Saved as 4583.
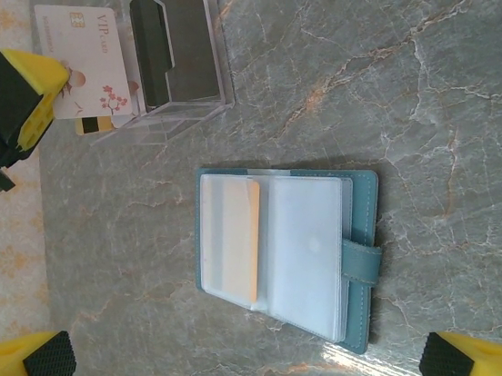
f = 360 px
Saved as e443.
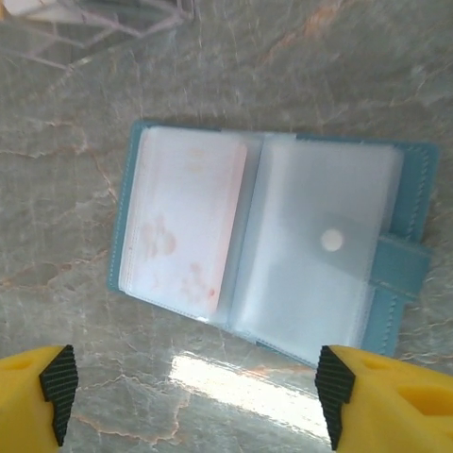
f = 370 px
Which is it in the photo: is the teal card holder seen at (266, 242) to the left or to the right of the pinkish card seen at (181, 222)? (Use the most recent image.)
Right.
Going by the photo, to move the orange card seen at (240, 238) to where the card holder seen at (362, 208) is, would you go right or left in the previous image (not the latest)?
Right.
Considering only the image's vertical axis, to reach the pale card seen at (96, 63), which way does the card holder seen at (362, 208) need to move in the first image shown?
Up.
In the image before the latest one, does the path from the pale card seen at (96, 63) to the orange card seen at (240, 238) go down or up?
Down.
